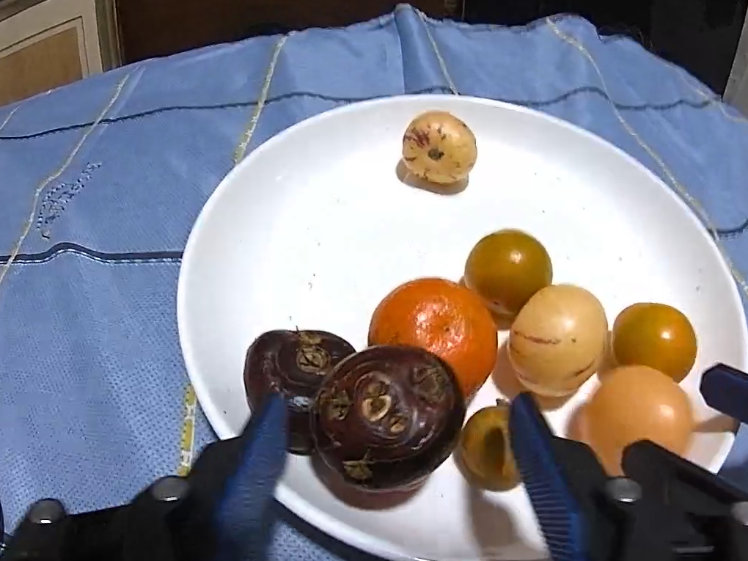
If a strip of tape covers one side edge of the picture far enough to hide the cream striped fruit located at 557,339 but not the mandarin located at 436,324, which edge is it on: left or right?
Right
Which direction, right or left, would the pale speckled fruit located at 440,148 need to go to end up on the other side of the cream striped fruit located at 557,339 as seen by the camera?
Right
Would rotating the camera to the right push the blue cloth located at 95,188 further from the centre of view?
Yes
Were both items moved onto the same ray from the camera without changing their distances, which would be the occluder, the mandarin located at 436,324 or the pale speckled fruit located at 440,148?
The mandarin
